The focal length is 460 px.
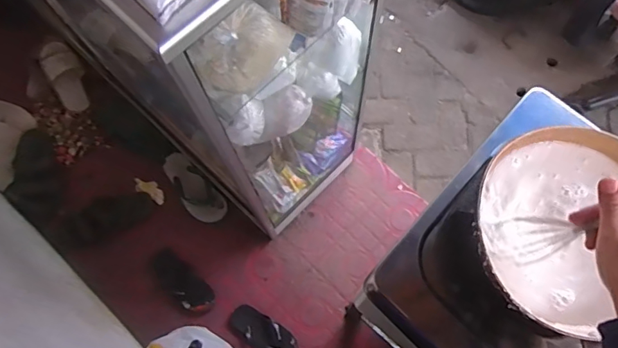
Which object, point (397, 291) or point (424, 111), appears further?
point (424, 111)

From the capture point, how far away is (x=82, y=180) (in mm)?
1428

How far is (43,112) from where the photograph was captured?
1461mm

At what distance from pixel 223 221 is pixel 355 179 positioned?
41.4 cm

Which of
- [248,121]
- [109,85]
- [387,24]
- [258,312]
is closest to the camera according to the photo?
[248,121]

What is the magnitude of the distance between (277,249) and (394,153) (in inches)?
19.90

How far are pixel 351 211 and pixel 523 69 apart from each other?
79.9cm

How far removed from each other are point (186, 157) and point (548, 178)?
3.623 feet

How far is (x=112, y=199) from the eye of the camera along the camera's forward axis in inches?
55.09

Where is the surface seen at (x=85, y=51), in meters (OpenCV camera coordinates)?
(-0.649, -0.355, 1.407)

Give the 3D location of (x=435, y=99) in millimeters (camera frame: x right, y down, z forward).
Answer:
(447, -257, 1589)

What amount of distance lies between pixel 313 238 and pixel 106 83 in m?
0.79

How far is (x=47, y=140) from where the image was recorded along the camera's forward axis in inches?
56.41

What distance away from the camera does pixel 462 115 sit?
1538 millimetres

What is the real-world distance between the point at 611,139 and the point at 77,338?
42.27 inches

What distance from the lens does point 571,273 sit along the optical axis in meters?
0.49

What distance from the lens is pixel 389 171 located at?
1376 mm

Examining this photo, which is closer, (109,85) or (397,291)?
(397,291)

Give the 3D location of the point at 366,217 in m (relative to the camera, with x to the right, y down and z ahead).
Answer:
(0.173, 0.130, 1.343)

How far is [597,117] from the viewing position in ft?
4.83

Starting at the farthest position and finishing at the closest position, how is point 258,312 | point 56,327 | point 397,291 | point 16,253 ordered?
point 258,312
point 16,253
point 56,327
point 397,291

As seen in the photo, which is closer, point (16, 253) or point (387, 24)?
point (16, 253)

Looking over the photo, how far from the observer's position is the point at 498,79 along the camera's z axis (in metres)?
1.54
